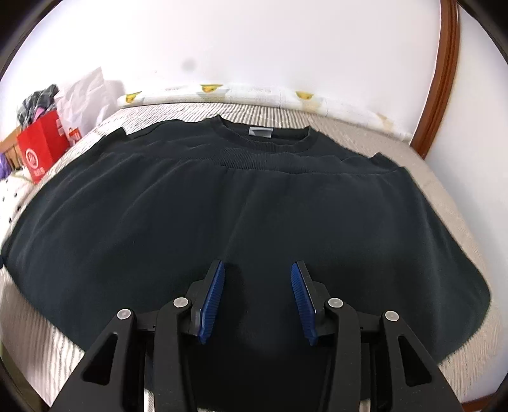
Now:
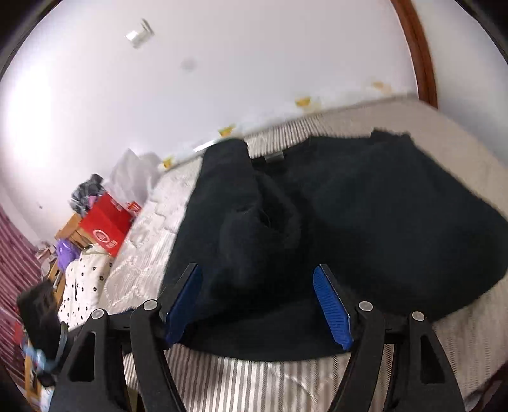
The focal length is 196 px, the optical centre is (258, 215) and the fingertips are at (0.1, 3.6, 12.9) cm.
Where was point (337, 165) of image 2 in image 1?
[336, 170]
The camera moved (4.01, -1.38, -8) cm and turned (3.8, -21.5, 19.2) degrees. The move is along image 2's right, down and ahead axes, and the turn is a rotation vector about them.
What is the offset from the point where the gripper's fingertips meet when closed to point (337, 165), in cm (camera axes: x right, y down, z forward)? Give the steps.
Same point in image 1: (336, 170)
Lens distortion: small
Without the rotation = (336, 170) rotated by (-3.8, 21.5, -19.2) degrees = (413, 132)
Parallax in x = 413 - 337 = 76 px
Pixels from centre = 413 - 258 = 155 px
Depth = (focal length × move right - pixels from centre × move ahead) / parallax = (196 × 4.01 - 155 × (-8)) / 76 = (785.96 - (-1240)) / 76 = 2025.96 / 76 = 26.7 cm
Right of the camera ≈ 11.8 cm
Down from the camera ≈ -7.3 cm
Offset = (right, down, depth) - fingertips = (11.8, -7.3, 26.7) - (0.1, 3.6, 12.9) = (11.7, -10.9, 13.8) cm
Between the fingers? no
